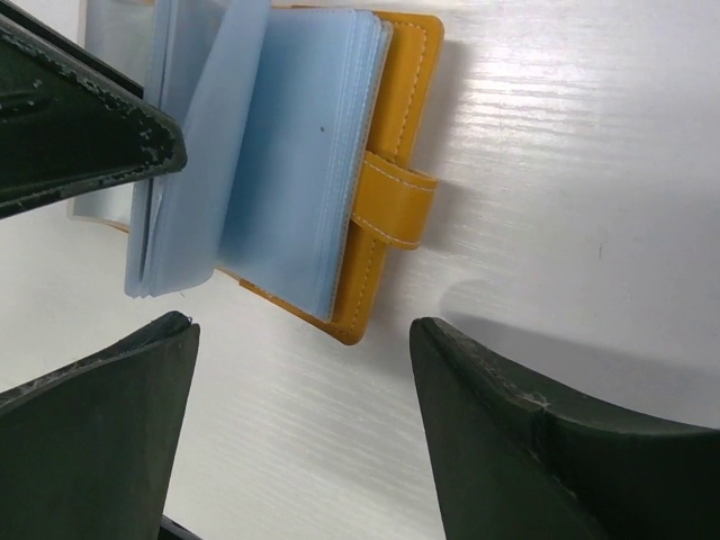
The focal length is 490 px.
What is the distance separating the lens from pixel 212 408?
22.0 centimetres

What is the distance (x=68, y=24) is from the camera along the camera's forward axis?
0.710ft

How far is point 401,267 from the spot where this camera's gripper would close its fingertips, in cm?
4.6

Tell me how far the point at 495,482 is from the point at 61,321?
0.250m

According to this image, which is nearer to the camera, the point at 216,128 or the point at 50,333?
the point at 216,128

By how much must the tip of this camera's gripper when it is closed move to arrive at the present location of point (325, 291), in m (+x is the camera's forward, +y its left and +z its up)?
(0.014, -0.006, 0.010)

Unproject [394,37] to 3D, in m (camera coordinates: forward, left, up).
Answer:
(0.144, -0.010, 0.069)

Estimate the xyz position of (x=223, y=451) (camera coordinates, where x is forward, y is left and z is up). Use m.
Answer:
(0.222, 0.064, -0.085)

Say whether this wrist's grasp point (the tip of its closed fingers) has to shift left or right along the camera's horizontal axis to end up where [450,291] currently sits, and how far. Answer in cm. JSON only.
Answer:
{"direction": "right", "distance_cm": 4.9}

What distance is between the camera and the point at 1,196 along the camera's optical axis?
0.107 meters

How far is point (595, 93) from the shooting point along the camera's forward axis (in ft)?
0.480

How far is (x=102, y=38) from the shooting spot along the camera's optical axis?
0.658 ft

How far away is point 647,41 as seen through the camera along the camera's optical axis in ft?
0.459

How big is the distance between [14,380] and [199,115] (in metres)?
0.250

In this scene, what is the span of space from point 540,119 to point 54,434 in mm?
148

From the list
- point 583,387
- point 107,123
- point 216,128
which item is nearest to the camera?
point 107,123

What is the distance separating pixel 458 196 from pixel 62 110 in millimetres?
119

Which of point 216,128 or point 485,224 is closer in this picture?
point 216,128

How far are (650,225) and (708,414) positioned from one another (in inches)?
2.24

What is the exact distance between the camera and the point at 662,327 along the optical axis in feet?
0.492

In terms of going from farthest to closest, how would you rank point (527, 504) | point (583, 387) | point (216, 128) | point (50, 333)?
1. point (50, 333)
2. point (583, 387)
3. point (216, 128)
4. point (527, 504)

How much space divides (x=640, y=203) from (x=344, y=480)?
14.6 centimetres

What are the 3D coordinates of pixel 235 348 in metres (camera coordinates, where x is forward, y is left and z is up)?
(0.209, 0.055, -0.034)

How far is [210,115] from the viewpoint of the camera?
5.32 inches

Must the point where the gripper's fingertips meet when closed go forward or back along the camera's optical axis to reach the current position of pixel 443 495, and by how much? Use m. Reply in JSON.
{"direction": "back", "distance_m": 0.029}

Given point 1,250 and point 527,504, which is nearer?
point 527,504

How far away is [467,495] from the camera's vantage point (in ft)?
0.335
